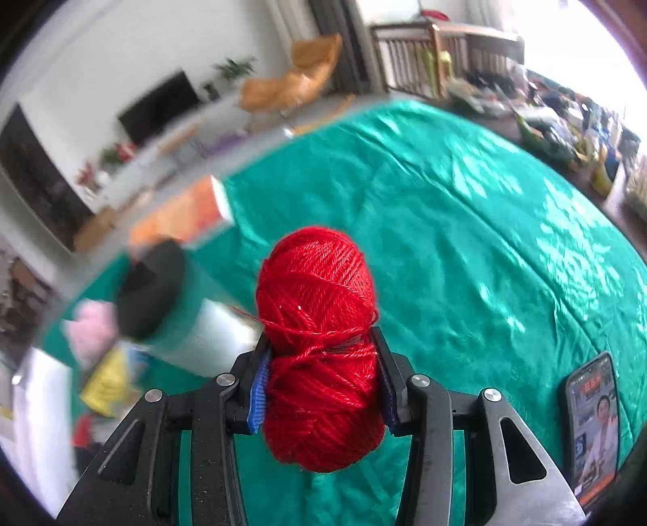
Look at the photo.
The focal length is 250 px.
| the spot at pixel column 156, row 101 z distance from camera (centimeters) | 173 |
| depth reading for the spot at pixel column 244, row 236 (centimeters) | 32 |
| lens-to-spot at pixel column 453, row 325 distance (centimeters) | 19 |
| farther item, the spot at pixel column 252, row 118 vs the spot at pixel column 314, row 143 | spot at pixel column 252, row 118 |
